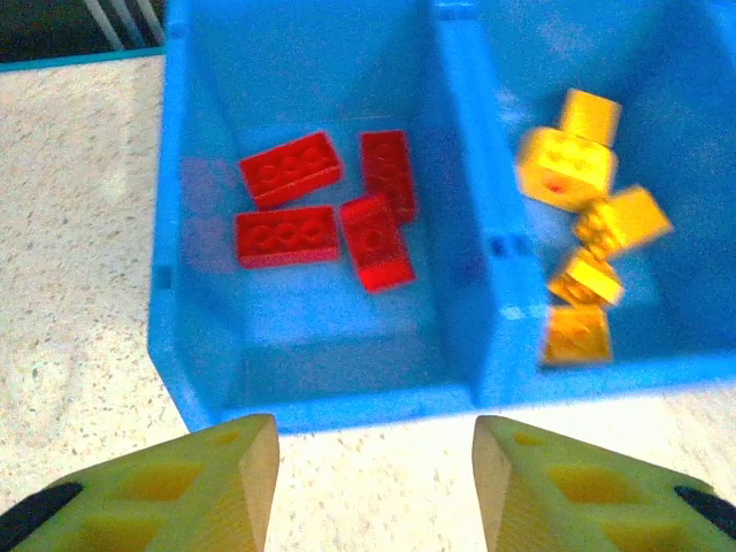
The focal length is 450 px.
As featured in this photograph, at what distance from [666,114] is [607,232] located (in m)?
0.08

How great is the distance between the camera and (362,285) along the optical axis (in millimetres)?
288

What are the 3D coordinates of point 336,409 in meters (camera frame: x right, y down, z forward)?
(-0.016, 0.067, 0.223)

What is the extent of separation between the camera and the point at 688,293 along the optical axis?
282mm

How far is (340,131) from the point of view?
33.2 cm

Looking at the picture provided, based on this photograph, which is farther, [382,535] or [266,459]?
[382,535]

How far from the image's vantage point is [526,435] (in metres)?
0.08

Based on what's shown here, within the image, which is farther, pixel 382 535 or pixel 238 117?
pixel 238 117

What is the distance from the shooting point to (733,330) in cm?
25.2

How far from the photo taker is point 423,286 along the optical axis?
30.0 cm

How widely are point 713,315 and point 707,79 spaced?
5.33 inches

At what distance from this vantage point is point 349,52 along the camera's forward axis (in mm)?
277

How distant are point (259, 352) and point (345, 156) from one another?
0.499 ft

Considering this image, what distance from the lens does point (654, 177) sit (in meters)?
0.30

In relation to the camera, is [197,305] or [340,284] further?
[340,284]

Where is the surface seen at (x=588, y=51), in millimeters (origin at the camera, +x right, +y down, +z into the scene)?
(150, -152, 301)

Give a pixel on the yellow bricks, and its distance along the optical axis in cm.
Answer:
[564,162], 29.0 cm

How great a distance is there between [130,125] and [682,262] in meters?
0.40
